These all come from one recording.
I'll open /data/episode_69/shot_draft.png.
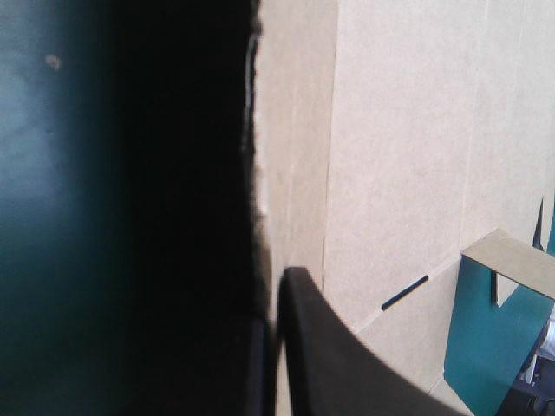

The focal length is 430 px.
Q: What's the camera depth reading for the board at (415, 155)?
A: 0.221 meters
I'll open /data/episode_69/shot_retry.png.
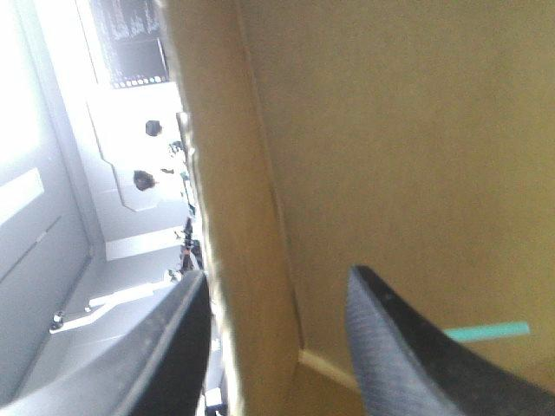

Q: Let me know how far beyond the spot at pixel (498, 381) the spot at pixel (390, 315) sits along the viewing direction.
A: 0.023 meters
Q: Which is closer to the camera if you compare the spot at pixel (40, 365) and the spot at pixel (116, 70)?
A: the spot at pixel (40, 365)
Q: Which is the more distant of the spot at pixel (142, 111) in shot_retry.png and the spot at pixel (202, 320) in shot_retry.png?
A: the spot at pixel (142, 111) in shot_retry.png
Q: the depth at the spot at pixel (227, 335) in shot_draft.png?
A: 0.082 meters
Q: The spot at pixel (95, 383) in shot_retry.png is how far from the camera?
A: 0.067 meters
